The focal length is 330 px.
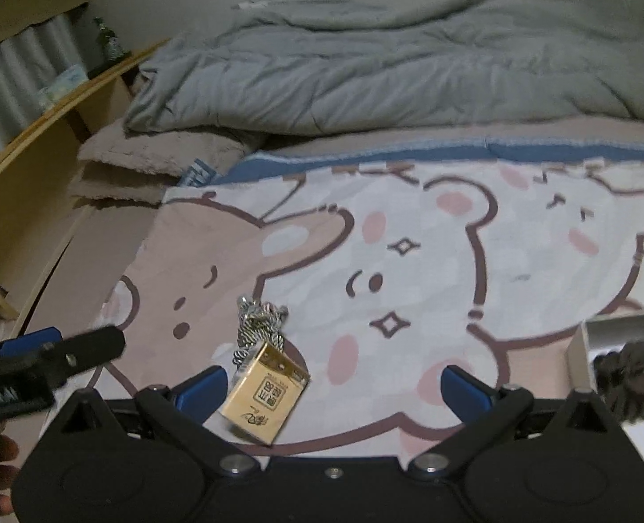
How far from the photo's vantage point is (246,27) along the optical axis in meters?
0.690

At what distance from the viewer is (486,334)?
26.2 cm

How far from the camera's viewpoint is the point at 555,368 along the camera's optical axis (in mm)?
221

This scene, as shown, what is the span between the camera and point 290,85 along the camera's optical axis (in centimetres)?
56.6

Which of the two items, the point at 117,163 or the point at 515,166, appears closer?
the point at 515,166

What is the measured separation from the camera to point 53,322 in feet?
1.536

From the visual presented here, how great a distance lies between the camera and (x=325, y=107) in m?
0.582

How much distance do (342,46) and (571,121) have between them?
20.26 inches

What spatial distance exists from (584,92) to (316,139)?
1.897ft

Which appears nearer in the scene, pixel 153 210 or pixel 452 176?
pixel 452 176

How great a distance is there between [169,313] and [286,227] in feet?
0.638

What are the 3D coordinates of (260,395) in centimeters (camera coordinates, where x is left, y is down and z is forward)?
(5.1, 10.8, 25.0)

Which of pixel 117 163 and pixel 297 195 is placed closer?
pixel 297 195

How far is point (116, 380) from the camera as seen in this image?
0.339 meters

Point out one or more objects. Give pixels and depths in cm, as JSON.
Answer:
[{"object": "small yellow box", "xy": [266, 396], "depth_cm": 25.2}, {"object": "white tray", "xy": [581, 356], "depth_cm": 18.8}]

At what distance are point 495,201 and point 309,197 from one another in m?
0.250

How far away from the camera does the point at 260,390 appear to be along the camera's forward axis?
0.252 meters

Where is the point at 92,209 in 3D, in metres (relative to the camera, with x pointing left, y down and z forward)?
(0.594, -0.145, 0.701)
